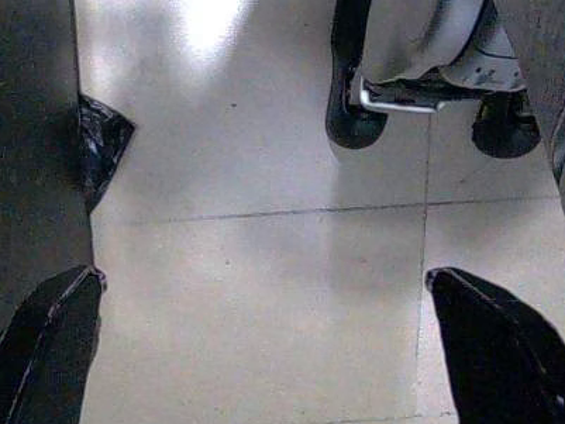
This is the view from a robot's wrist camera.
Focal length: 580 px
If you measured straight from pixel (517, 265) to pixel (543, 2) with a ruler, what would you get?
0.578 m
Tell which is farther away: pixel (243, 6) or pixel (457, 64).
pixel (243, 6)
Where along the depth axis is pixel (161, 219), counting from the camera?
0.617 m
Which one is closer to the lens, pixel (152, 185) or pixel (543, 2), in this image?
pixel (543, 2)
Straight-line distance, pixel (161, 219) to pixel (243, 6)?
0.234 m
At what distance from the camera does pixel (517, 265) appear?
0.680 m
